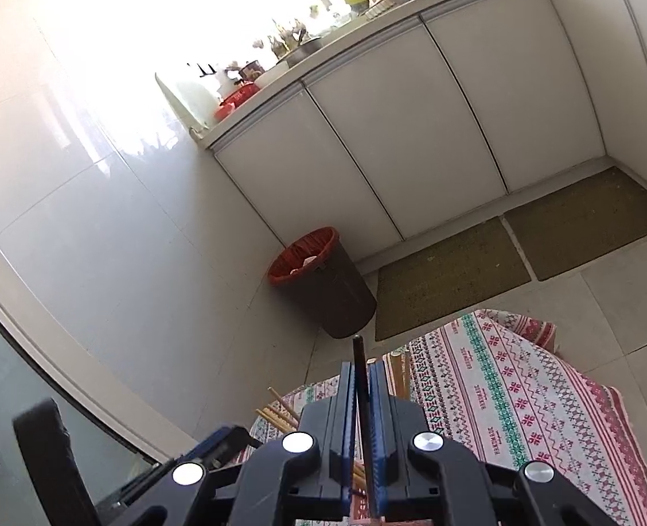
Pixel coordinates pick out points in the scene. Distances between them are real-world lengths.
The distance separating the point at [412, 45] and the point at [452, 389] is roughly 910 mm.
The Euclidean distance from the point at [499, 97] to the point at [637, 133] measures 431 mm.
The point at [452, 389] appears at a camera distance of 454 mm.
